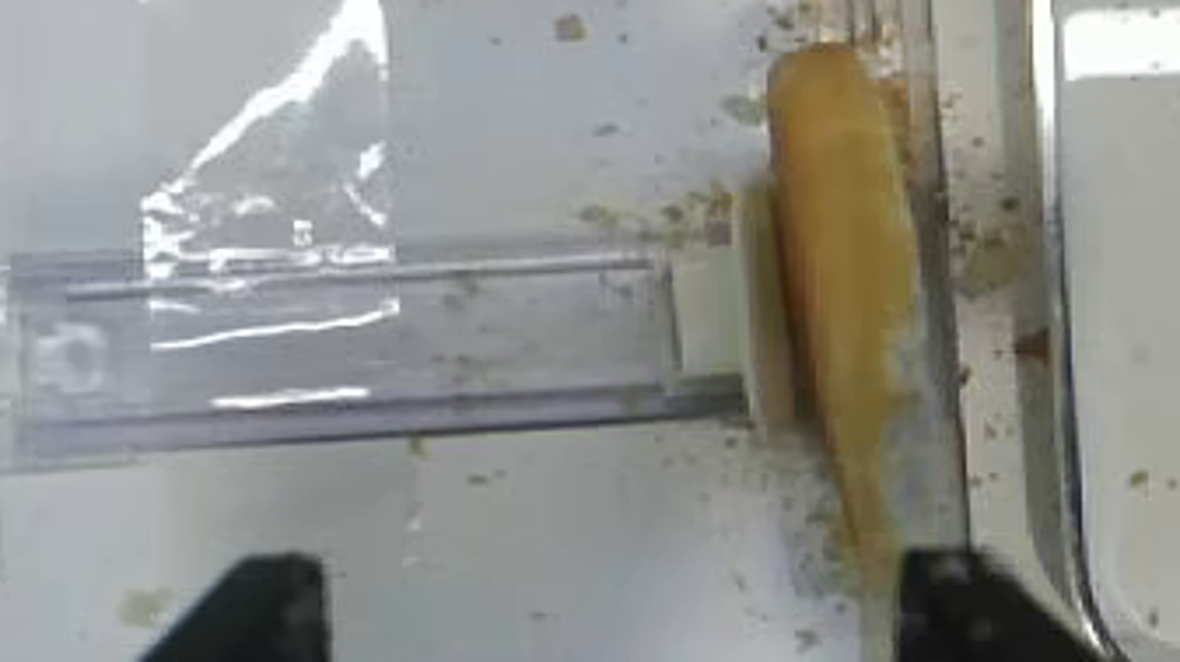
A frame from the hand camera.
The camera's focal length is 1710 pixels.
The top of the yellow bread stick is 88 mm above the table.
